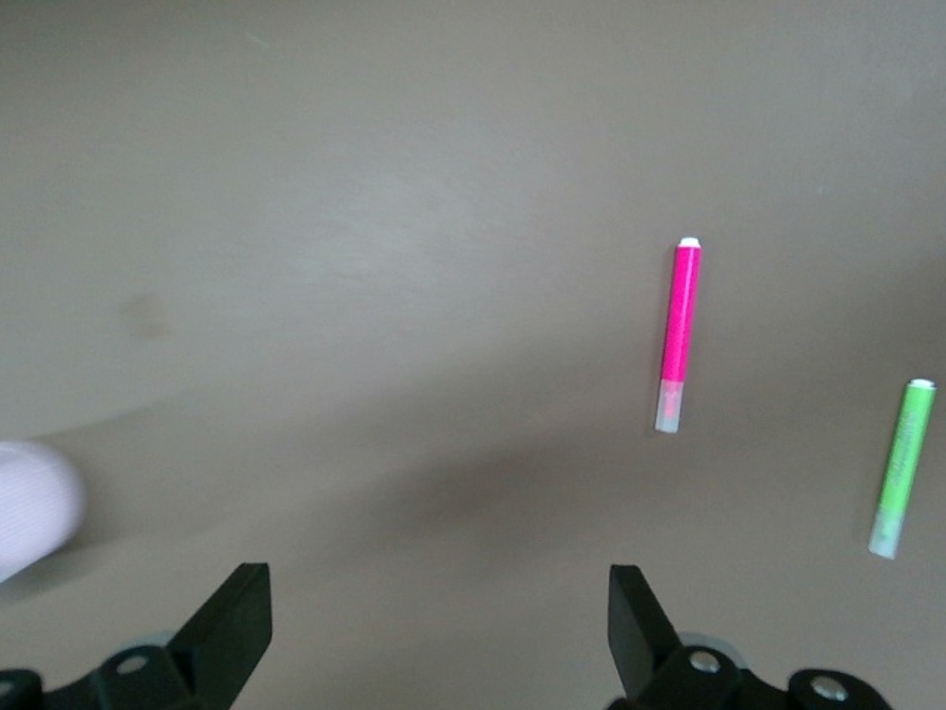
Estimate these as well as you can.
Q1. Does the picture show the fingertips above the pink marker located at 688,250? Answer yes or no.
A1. no

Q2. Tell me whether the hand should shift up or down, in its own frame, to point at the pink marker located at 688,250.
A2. up

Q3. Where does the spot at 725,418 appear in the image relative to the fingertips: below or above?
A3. above

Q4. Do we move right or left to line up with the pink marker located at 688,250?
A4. right

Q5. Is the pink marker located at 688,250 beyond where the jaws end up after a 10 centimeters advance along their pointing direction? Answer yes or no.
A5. yes

